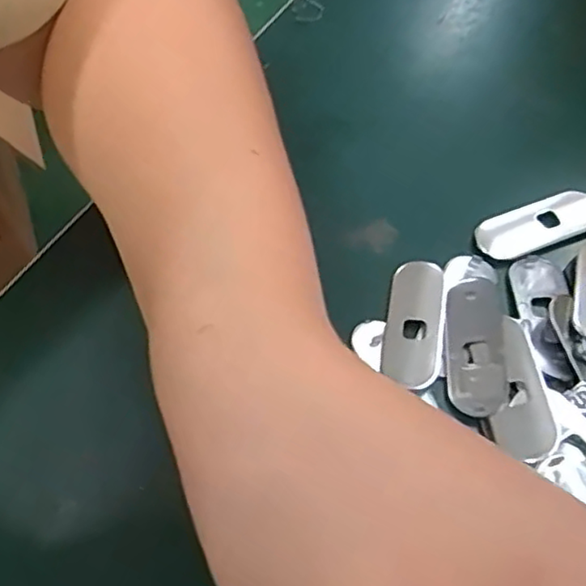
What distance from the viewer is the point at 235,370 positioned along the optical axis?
4.47 inches

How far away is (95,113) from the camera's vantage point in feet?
0.676

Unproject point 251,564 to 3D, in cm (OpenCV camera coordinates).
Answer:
(-0.6, 4.0, 9.4)

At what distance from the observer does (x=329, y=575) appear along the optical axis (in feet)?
0.291

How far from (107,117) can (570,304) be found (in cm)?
16.4

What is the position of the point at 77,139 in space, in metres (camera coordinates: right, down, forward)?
(-0.071, -0.050, 0.211)

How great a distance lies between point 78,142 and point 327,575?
168 mm

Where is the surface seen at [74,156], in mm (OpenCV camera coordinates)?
(-73, -46, 217)

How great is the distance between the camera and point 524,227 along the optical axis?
24.5 cm

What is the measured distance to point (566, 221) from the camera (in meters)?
0.243

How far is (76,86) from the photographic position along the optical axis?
214mm

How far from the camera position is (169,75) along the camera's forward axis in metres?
0.193

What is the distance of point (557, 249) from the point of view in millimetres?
238

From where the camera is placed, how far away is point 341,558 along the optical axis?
8.9cm
